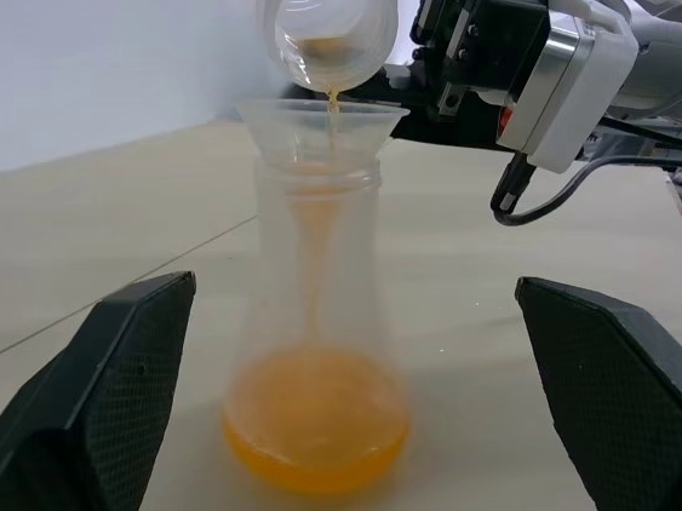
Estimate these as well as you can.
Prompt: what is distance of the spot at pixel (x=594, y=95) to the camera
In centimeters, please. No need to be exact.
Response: Maybe 17 cm.

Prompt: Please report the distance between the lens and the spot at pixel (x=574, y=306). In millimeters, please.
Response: Looks like 81 mm.

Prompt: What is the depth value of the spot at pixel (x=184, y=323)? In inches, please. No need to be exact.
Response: Maybe 4 in.

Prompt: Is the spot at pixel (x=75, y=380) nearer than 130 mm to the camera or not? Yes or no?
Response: Yes

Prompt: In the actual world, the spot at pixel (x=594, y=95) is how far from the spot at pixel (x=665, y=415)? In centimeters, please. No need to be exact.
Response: Approximately 15 cm.

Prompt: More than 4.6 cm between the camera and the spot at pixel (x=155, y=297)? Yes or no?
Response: Yes

